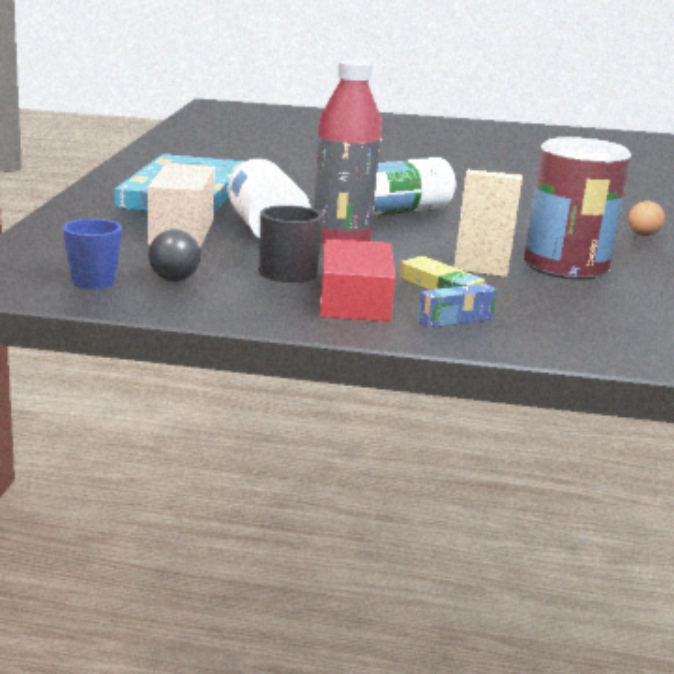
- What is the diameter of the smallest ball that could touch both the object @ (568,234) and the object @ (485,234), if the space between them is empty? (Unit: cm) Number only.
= 2.5
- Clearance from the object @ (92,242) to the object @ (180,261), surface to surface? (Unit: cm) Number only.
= 2.4
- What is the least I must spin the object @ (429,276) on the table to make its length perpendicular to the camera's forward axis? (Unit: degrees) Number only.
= 47
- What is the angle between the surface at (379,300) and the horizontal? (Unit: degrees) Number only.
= 90
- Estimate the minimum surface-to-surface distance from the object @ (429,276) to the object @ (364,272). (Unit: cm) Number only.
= 2.1
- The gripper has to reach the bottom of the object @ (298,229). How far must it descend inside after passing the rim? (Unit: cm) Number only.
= 4.4
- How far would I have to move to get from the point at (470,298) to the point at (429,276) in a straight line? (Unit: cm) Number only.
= 7.4
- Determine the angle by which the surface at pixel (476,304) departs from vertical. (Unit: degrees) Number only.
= 0
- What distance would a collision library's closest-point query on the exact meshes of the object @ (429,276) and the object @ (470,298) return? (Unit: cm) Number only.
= 2.4
